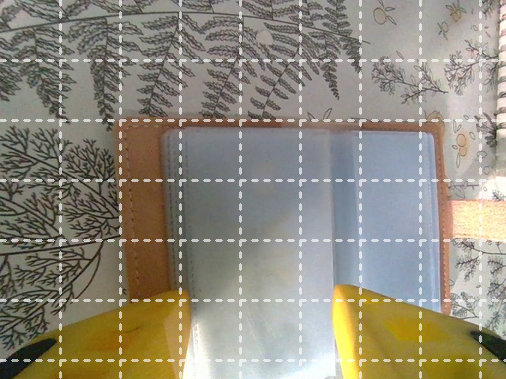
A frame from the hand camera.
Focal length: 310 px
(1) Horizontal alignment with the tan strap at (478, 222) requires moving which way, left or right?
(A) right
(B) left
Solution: (A) right
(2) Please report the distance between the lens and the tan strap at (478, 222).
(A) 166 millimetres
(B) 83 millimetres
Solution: (A) 166 millimetres
